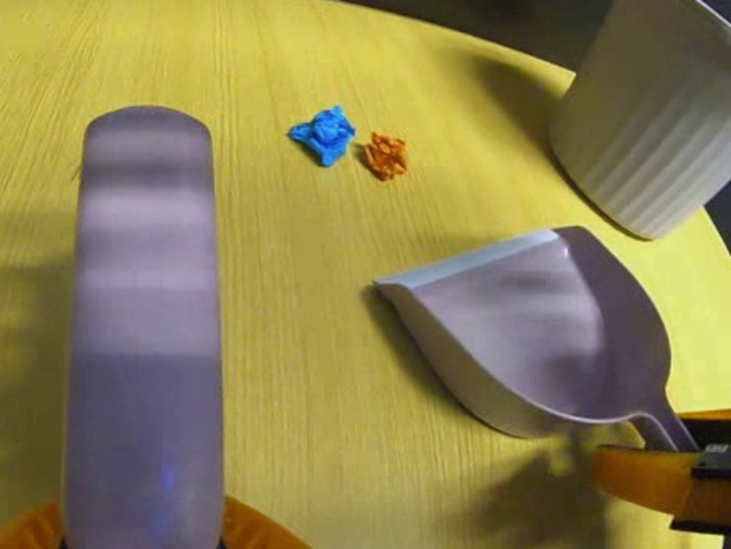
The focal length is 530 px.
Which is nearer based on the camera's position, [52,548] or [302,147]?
[52,548]

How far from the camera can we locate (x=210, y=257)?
0.412ft

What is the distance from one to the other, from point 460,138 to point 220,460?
0.421m

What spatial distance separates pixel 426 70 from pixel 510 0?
20.6 centimetres

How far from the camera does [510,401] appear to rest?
0.897 ft

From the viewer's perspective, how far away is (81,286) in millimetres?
108

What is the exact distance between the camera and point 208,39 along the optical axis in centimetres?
41.5

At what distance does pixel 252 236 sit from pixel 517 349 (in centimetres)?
19.3

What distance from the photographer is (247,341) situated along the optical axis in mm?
261

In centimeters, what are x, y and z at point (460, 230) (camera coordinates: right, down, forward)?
(7.4, -3.6, 38.6)

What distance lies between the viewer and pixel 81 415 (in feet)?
0.318

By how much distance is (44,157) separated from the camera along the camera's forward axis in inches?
10.67

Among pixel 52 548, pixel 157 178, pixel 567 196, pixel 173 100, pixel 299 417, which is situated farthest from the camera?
pixel 567 196

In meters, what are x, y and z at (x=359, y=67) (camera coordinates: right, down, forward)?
(0.009, -0.225, 0.474)

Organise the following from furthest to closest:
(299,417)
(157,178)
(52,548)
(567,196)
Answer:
(567,196) → (299,417) → (157,178) → (52,548)

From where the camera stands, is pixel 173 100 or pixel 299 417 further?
pixel 173 100

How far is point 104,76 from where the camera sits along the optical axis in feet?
1.107

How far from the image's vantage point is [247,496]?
0.215 m

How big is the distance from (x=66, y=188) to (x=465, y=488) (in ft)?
1.006

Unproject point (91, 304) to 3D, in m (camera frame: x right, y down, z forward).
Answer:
(-0.062, 0.008, 0.106)

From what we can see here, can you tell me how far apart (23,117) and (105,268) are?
10.72 inches

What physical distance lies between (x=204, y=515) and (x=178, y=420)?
0.026m

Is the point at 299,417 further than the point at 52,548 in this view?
Yes
